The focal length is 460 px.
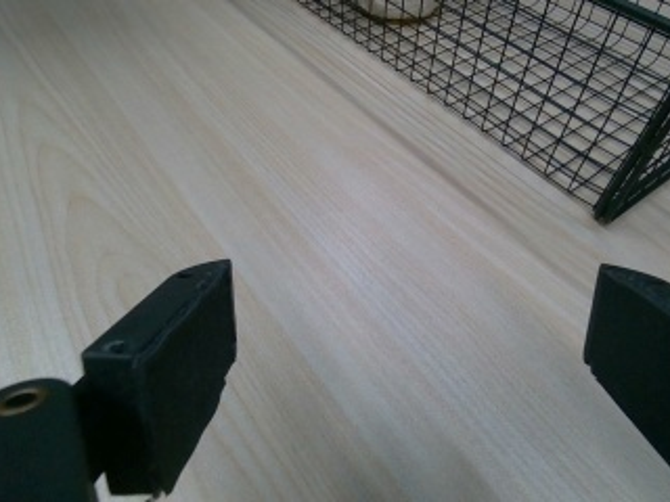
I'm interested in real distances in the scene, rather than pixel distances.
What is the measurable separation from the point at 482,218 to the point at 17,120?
0.23 meters

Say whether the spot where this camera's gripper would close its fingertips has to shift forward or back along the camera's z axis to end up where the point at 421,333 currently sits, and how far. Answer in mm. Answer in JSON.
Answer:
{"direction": "forward", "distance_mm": 44}

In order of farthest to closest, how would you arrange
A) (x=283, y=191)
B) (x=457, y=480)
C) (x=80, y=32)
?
(x=80, y=32), (x=283, y=191), (x=457, y=480)

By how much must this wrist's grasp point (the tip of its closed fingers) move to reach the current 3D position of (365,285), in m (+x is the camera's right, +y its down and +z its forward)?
(-0.005, 0.006, 0.057)

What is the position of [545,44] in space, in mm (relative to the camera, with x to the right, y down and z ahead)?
(132, -129, 275)

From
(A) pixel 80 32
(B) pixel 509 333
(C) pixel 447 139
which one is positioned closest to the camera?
(B) pixel 509 333

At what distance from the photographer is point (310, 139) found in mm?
221

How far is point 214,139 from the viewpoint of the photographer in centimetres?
22.2

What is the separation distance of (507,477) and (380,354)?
5.2cm

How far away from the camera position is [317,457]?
0.13 metres

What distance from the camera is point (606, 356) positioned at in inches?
3.48

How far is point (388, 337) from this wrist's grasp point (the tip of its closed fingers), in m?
0.05

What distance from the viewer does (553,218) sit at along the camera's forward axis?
0.614 ft

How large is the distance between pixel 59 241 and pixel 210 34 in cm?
16.7

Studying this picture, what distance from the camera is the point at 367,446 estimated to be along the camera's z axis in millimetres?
134

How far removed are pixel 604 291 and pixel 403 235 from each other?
10.0 cm

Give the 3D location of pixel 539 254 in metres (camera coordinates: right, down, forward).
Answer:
(0.081, 0.001, 0.175)

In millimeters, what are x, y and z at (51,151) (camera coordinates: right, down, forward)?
(-130, -46, 218)

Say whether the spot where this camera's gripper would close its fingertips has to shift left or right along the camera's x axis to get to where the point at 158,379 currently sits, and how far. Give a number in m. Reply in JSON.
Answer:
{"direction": "left", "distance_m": 0.042}

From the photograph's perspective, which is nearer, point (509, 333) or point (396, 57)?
point (509, 333)

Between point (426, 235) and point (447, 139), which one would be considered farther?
point (447, 139)

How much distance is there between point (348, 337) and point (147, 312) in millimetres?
90

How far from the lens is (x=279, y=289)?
168mm

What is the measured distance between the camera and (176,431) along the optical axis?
7.2 centimetres

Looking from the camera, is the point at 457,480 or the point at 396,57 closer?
the point at 457,480

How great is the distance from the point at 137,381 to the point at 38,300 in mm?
130

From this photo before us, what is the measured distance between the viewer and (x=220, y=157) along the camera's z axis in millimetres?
214
